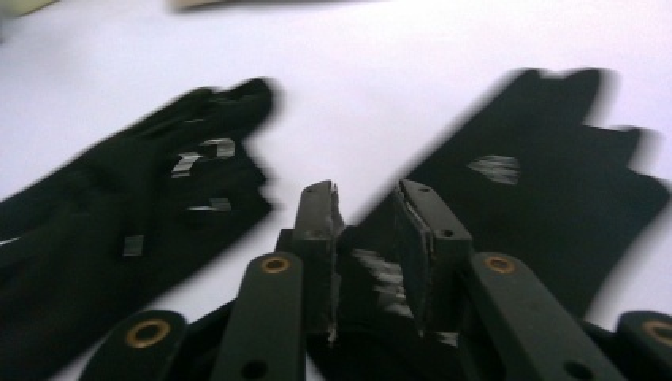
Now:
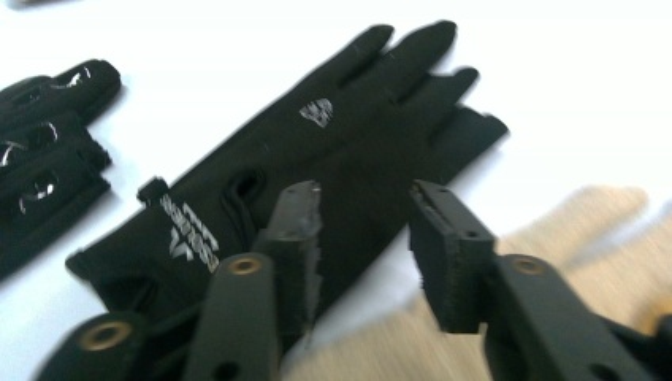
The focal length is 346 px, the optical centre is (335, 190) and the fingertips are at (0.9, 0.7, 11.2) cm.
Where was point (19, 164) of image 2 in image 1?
[200, 176]
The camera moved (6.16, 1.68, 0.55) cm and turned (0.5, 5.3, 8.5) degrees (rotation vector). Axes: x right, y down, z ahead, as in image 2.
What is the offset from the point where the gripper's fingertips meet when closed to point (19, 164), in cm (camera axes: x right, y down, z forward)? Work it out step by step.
In image 1: (200, 176)
Lens distortion: small
Corrected for the turn = (200, 176) rotated by (-0.5, -5.3, -8.5) degrees = (161, 202)
Parallax in x = 161 − 19 = 142 px
Pixels from centre = 161 − 335 = -174 px
Depth = (focal length × move right − pixels from centre × move ahead) ÷ parallax = (346 × 6.16 − (-174) × 0.55) ÷ 142 = (2131.36 − (-95.7)) ÷ 142 = 2227.06 ÷ 142 = 15.7 cm
Right of the camera ≈ -14.5 cm
Down from the camera ≈ -1.2 cm
From the fingertips = (right, down, depth) − fingertips = (-14.5, -1.2, 15.7) − (0.9, 0.7, 11.2) = (-15.4, -1.9, 4.5) cm
Between the fingers? no
